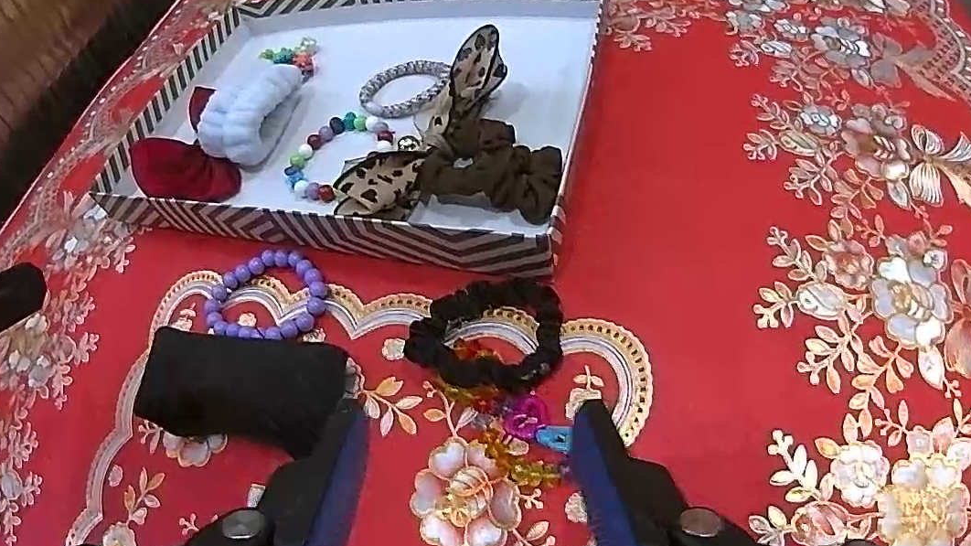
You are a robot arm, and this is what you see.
Direction check: does moving the white scrunchie at (244, 120) to the striped tray at (498, 244) mean going left or right in the image?
Answer: Right.
Judging by the photo, is the white scrunchie at (244, 120) more to the left or more to the right than the black scrunchie at (427, 347)?
Answer: Left.
Based on the image, is the black scrunchie at (427, 347) more than 12 cm across?
Answer: No.
Image-space vertical direction needed to move the black scrunchie at (427, 347) onto the white scrunchie at (244, 120): up or down?
Answer: Up.
If someone slid the striped tray at (498, 244) over to the white scrunchie at (244, 120), would it travel up or down in the frame?
Answer: Up.
